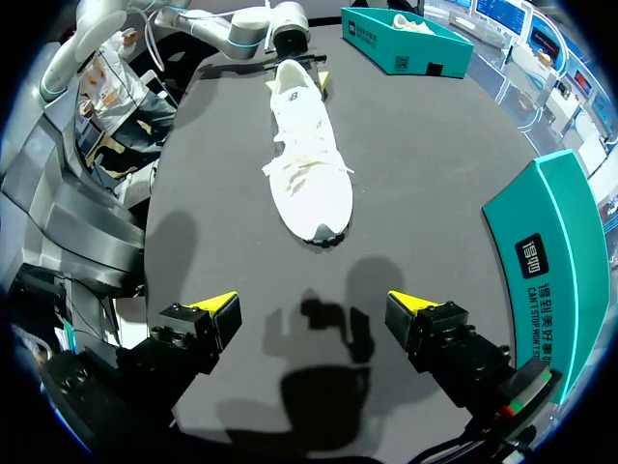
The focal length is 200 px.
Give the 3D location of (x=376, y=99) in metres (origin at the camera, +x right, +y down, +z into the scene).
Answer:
(0.135, -0.264, 0.368)

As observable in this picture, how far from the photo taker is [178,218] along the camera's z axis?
1.038 ft

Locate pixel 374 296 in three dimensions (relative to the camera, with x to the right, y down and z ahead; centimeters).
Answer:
(7.6, 9.2, 23.6)

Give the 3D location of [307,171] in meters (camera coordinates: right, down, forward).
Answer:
(-0.007, -0.061, 0.243)

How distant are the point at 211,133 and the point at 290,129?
0.787 ft

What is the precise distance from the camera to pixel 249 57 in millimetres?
439

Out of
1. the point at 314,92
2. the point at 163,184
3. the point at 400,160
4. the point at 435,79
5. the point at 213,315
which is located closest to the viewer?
the point at 213,315

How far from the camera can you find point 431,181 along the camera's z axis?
11.16 inches

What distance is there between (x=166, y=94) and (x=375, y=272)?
220.3cm

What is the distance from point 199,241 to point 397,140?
37.5cm

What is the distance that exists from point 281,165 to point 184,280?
23.4 centimetres

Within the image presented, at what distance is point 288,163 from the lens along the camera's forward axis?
0.247 metres

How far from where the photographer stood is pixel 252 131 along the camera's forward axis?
368 mm

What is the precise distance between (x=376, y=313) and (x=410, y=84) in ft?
1.678

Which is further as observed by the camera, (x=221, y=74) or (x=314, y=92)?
(x=221, y=74)

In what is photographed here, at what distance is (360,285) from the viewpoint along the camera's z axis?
243mm

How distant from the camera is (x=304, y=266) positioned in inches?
10.28

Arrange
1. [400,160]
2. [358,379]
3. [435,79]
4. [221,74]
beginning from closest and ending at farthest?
[358,379] < [400,160] < [435,79] < [221,74]

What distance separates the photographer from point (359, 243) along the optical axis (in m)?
0.263

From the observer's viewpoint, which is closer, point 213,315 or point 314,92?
point 213,315

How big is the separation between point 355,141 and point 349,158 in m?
0.040

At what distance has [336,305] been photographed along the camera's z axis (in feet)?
0.779
